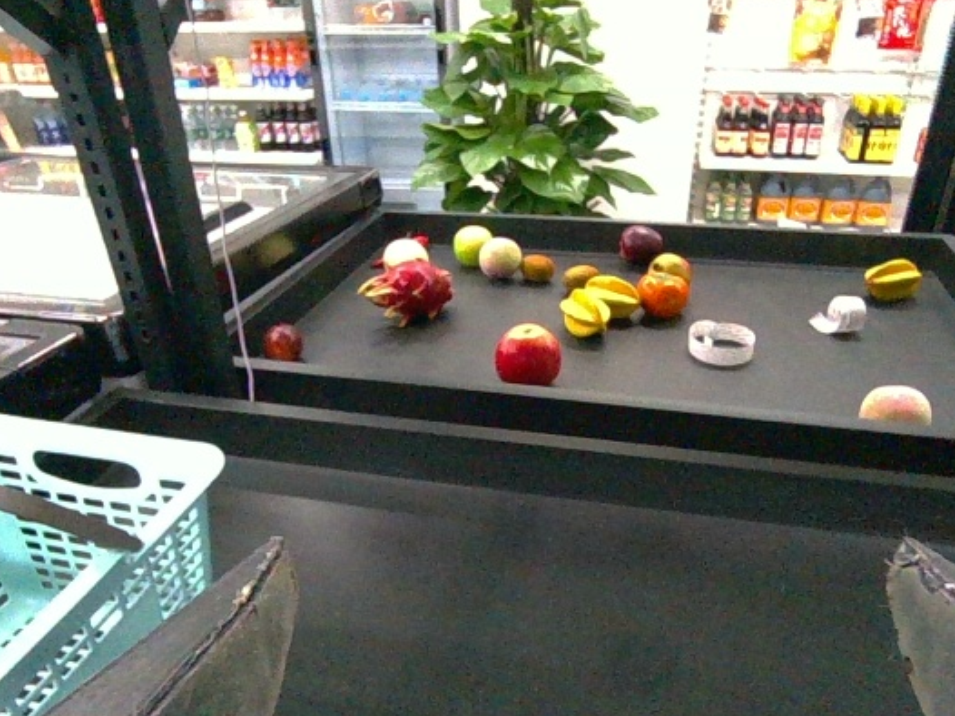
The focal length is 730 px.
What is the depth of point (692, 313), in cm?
122.7
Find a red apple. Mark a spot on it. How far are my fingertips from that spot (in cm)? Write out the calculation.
Where the fingertips would meet: at (572, 556), depth ≈ 10.0 cm
Red apple: at (529, 355), depth ≈ 101.1 cm
Ahead = object depth - fingertip depth = 101.1 - 10.0 = 91.1 cm
Right of the fingertips ≈ 1.0 cm
Down from the fingertips ≈ -7.6 cm
Straight-line distance = √(ahead² + right² + down²) = √(91.1² + 1.0² + (-7.6)²) = 91.4 cm
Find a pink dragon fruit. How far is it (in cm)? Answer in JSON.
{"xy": [411, 288], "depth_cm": 118.3}
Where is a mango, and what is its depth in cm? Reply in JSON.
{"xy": [892, 277], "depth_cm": 125.1}
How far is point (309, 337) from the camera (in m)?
1.17
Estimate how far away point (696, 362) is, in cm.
108.2
